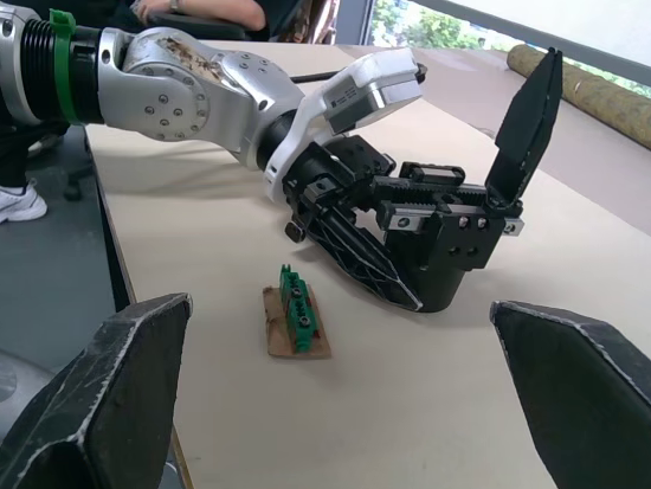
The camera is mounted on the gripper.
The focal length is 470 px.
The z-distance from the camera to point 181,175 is 32 centimeters.
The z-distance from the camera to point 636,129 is 51 centimeters.
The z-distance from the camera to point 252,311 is 23 centimeters.
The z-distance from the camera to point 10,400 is 34 centimeters.
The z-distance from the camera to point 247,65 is 30 centimeters.
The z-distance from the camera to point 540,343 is 9 centimeters.
